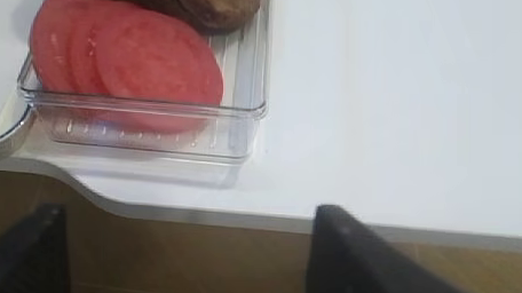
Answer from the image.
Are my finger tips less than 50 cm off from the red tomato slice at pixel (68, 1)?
yep
